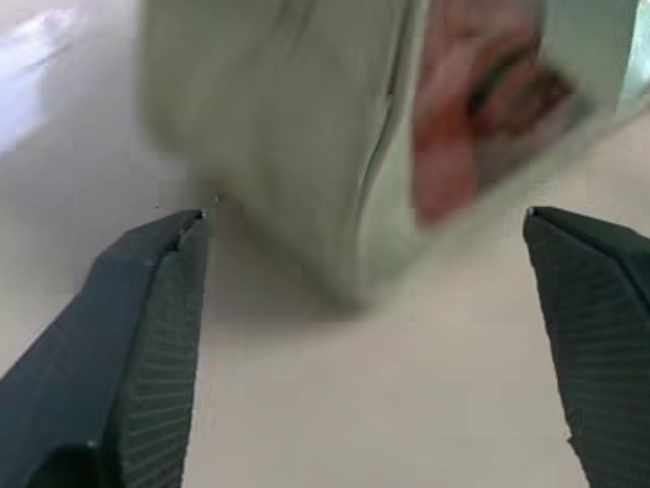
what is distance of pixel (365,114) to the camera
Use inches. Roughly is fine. I'd estimate 7 in.
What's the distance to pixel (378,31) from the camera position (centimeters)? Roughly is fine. Maybe 16 cm.
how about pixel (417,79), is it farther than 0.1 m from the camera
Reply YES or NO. YES
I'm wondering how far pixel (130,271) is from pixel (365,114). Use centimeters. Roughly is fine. It's about 10 cm.
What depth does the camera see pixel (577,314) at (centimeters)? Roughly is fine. Roughly 9 cm from the viewpoint.
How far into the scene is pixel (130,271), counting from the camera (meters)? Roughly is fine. Roughly 0.08 m.
